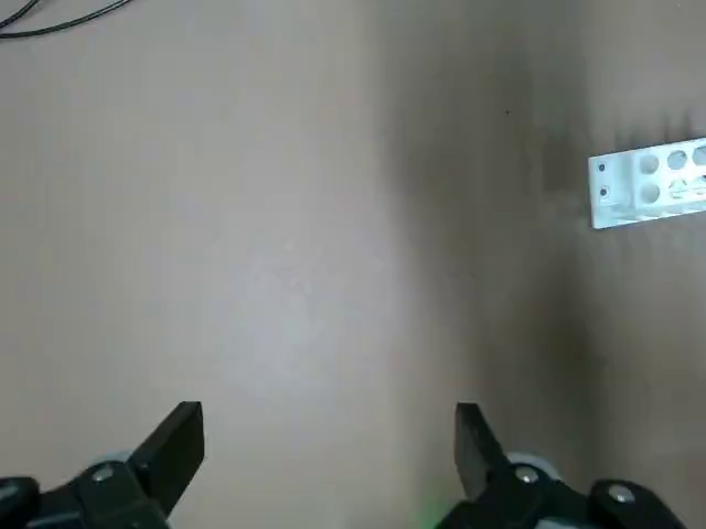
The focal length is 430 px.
the surface at x=264, y=465 vs the rack seen at x=651, y=184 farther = the surface at x=264, y=465
depth at the surface at x=501, y=418 = 660 mm
the surface at x=308, y=20 vs the surface at x=295, y=494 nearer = the surface at x=308, y=20
the surface at x=190, y=192 depth estimate = 589 mm
the surface at x=61, y=46 range from camera = 552 mm
camera depth of the surface at x=50, y=265 = 605 mm
